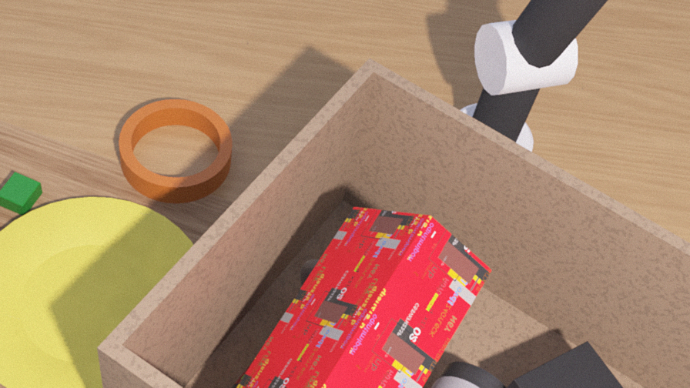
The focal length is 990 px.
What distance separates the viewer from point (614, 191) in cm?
92.3

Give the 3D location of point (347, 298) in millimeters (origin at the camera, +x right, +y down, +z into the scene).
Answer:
(2, 65, 622)

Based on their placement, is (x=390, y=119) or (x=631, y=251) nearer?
(x=631, y=251)

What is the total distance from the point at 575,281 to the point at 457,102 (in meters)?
0.260

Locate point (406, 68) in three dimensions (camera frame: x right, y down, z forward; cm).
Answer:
(6.0, -12.4, 97.7)

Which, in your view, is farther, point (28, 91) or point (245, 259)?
point (28, 91)

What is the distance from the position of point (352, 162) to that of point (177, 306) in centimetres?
24.4

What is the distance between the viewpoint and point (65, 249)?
803 mm

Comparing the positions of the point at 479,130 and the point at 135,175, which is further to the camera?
the point at 135,175

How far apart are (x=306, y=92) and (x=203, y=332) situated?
1.001 ft

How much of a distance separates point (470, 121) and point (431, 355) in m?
0.188

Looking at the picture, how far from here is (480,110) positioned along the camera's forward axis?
86.2 cm

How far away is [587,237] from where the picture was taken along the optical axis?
724mm

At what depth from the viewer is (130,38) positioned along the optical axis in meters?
0.950

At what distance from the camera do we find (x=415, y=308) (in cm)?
61.1

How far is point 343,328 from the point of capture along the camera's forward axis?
1.980ft

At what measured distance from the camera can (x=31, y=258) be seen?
79.1 cm
